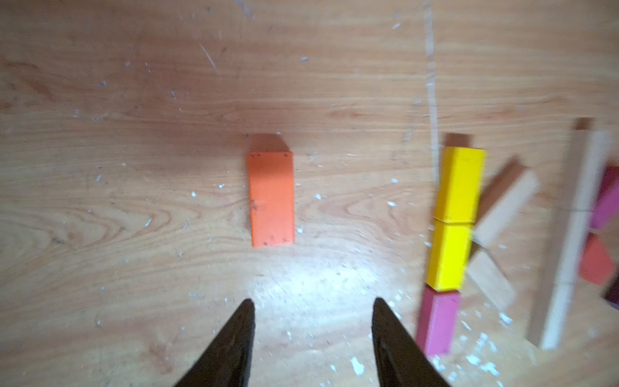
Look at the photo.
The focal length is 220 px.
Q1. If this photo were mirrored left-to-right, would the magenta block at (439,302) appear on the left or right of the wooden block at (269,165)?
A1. left

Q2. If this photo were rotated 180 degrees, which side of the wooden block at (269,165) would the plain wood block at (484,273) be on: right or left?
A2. left

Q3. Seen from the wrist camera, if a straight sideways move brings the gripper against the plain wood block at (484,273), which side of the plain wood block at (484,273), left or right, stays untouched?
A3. right

